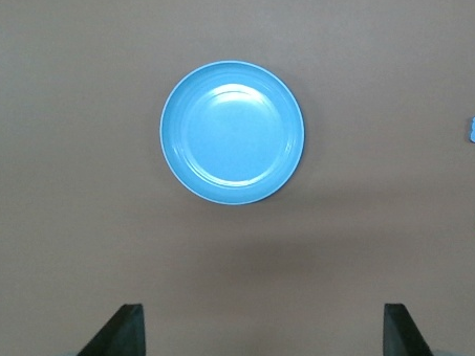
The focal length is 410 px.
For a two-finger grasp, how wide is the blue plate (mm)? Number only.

197

